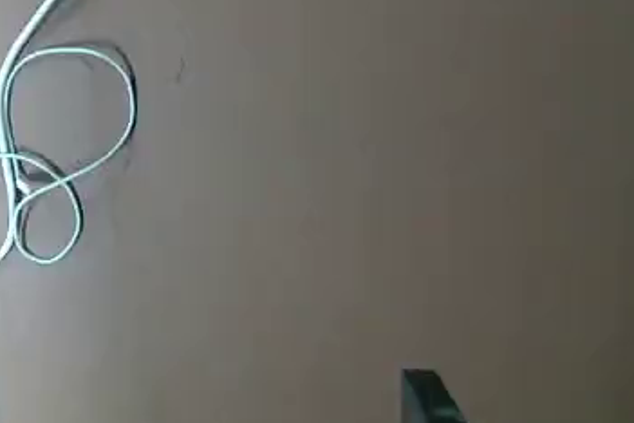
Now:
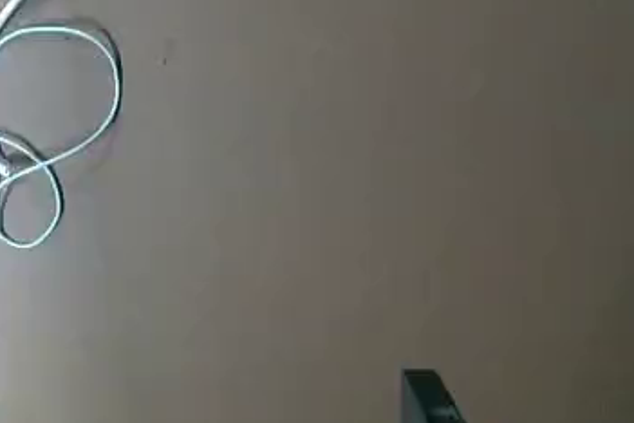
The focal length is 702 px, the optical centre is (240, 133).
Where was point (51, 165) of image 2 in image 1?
[70, 182]
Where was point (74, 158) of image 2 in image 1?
[92, 174]
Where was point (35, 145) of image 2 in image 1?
[54, 162]
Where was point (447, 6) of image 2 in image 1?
[451, 17]
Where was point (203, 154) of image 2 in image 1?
[216, 168]
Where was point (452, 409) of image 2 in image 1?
on the gripper
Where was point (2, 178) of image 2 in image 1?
[24, 195]
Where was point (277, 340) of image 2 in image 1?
[293, 349]
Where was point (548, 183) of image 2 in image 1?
[558, 189]
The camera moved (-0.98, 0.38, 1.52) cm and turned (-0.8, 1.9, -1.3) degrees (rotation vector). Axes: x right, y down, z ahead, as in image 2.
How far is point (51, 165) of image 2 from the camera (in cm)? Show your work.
In image 1: (70, 182)
Lens distortion: small
With the camera's turn undone = (70, 182) rotated by (0.8, -1.9, 1.3) degrees = (44, 168)
Parallax in x = 44 - 51 = -7 px, too small to triangulate
Depth ≈ 60.9 cm
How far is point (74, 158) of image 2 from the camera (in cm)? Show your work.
In image 1: (92, 174)
Lens distortion: small
With the camera's turn undone = (92, 174) rotated by (0.8, -1.9, 1.3) degrees = (67, 161)
Parallax in x = 67 - 74 = -7 px, too small to triangulate
Depth ≈ 60.8 cm
